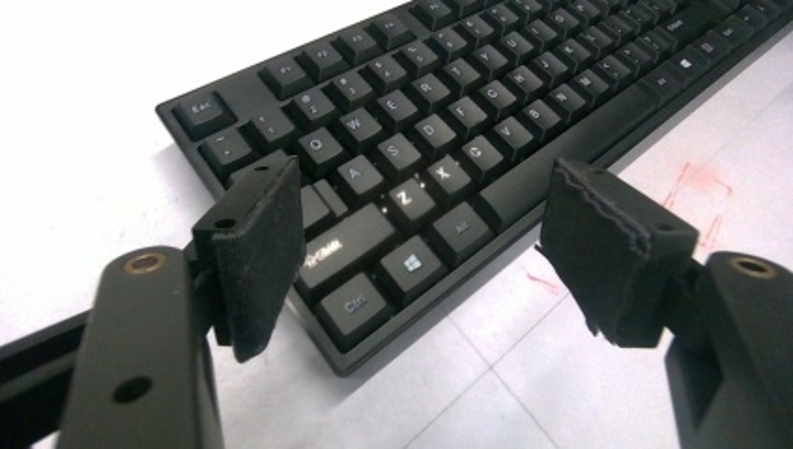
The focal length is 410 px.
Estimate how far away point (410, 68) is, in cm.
18.3
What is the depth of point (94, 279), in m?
0.14
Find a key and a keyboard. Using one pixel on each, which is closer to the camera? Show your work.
Key: pixel (350, 246), depth: about 13.9 cm
Keyboard: pixel (425, 107), depth: about 17.3 cm
Compare the depths: 13.9 < 17.3
Answer: key
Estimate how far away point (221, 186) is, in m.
0.15
